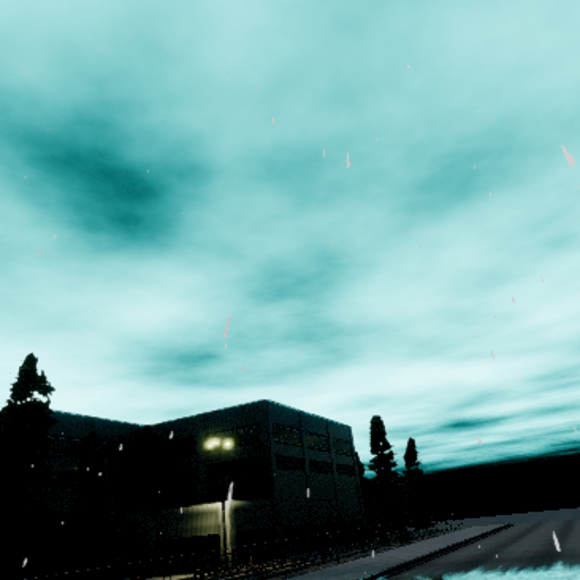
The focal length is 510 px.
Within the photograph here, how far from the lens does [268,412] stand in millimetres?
51993

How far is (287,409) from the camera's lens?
2226 inches

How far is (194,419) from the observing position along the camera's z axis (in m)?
55.8

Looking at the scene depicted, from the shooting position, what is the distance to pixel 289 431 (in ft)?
182

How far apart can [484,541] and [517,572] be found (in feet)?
83.4

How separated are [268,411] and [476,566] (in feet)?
93.2

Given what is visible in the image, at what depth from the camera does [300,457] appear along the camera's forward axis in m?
55.9

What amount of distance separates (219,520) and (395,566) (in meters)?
18.0

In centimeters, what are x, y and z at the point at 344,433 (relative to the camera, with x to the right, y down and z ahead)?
(758, 2061, 7007)

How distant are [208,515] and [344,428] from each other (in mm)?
32213

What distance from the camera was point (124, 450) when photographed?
2141 inches

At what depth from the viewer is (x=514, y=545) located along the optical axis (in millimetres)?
36708

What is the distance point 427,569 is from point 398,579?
3705mm

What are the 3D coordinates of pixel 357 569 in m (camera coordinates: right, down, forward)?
(3.91, 16.55, 28.72)

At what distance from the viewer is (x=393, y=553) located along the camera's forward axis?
37.6 m

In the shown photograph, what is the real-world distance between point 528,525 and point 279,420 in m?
37.9

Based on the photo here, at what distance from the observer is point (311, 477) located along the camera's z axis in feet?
187

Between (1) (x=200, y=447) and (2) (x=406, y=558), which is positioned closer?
(2) (x=406, y=558)

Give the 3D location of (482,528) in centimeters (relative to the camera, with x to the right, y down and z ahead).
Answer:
(2463, 3103, 6356)
